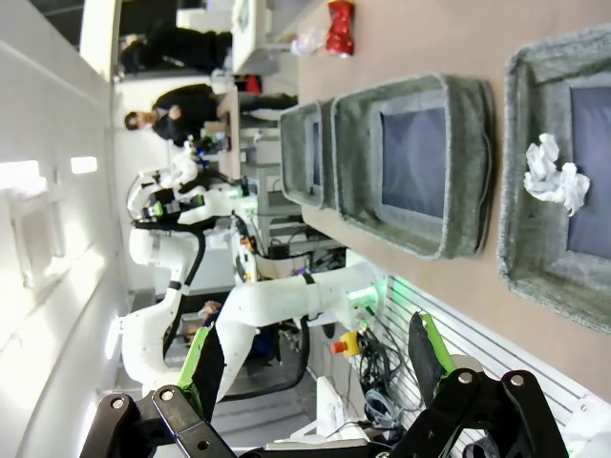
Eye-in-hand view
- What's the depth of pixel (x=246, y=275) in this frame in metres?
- 2.59 meters
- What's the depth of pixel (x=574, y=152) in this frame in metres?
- 0.25 meters
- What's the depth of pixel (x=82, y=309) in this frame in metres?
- 3.39 meters
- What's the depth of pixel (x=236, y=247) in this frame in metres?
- 2.88 meters
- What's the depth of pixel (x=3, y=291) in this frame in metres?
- 1.90 meters
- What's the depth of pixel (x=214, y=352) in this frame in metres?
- 0.13 meters
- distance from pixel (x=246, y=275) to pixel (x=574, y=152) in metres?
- 2.46 meters
